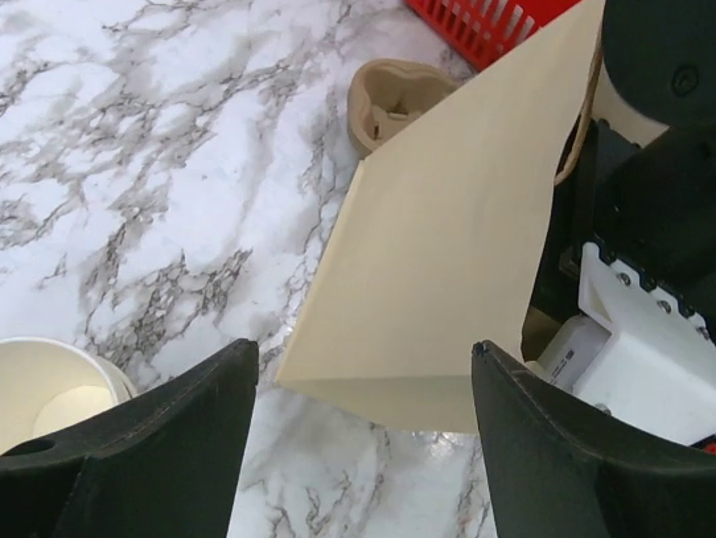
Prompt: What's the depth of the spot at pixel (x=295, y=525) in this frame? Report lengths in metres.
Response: 0.400 m

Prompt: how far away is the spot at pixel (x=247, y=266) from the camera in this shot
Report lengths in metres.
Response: 0.462 m

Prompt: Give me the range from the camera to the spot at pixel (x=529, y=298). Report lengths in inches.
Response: 6.9 in

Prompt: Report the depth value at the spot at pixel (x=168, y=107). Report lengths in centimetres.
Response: 49.8 cm

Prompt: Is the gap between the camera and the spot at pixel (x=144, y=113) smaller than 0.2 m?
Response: No

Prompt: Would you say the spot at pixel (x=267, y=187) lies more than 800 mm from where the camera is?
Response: No

